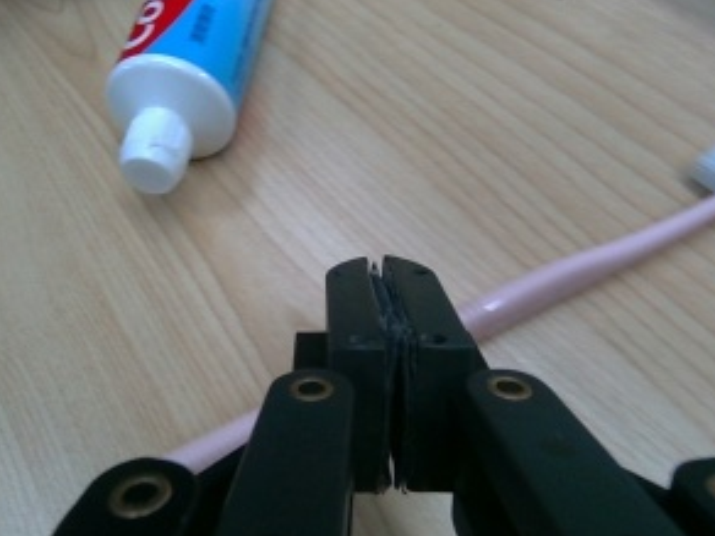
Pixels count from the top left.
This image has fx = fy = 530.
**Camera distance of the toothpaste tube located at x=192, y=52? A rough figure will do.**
around 14 cm

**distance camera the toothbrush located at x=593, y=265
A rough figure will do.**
around 14 cm

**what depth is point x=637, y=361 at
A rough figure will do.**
around 13 cm

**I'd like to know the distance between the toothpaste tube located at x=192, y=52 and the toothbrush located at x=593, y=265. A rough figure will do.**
around 12 cm

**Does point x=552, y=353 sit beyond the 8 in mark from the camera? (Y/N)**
N

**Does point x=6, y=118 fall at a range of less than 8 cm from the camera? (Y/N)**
N

